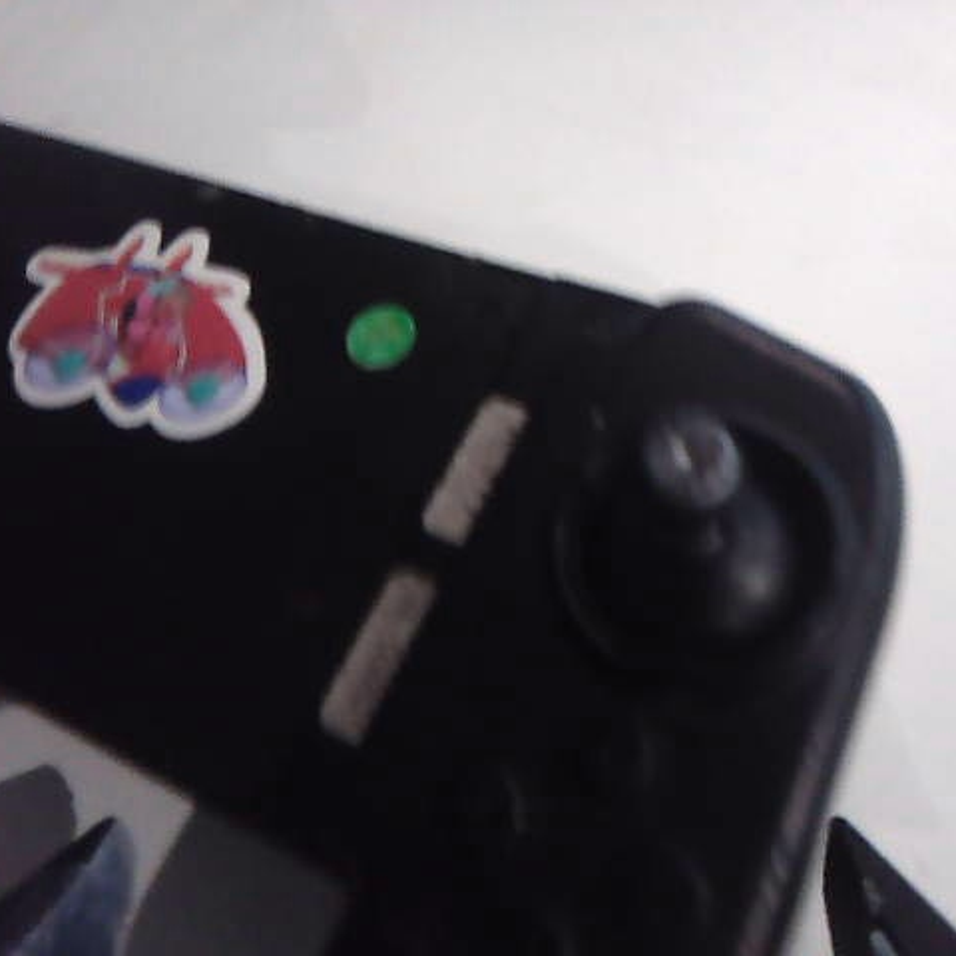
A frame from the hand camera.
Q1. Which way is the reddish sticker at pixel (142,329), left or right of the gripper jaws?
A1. left

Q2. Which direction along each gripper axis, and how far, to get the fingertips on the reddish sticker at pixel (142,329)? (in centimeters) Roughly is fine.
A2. left by 5; up by 3; forward by 6

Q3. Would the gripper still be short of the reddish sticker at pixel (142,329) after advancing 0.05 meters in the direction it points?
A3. Yep

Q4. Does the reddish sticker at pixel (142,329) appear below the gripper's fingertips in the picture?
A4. Nope

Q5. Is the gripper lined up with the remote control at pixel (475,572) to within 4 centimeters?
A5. Yep

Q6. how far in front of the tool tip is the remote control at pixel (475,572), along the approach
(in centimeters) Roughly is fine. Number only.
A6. 2

